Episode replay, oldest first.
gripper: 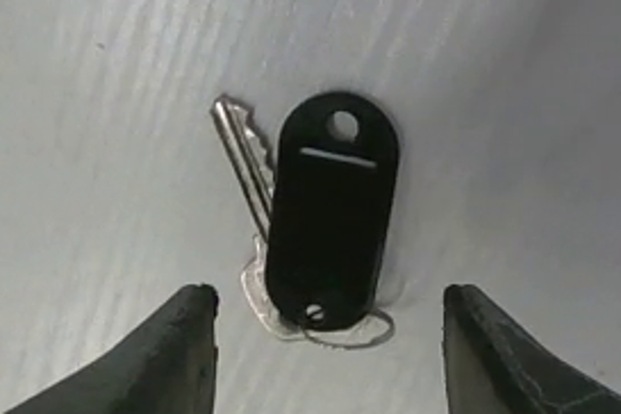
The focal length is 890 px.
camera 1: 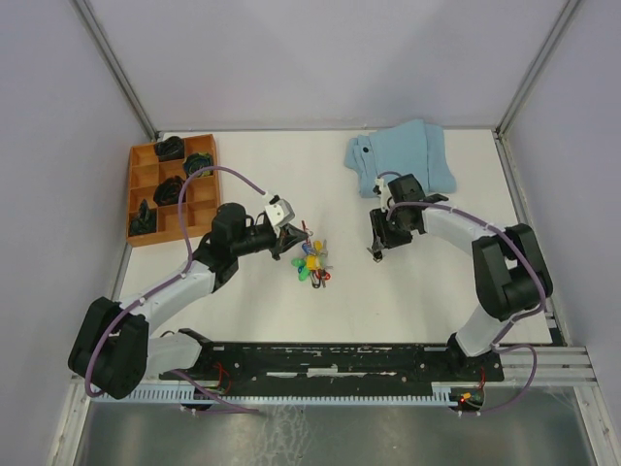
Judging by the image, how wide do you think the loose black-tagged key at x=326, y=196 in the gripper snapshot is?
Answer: 22mm.
